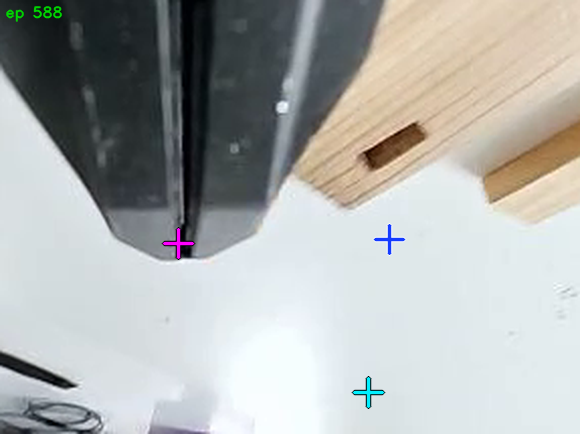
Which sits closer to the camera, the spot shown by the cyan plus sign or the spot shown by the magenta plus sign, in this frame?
the spot shown by the magenta plus sign
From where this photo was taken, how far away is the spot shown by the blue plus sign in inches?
16.8 in
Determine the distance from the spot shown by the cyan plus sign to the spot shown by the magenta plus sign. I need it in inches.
22.2 in
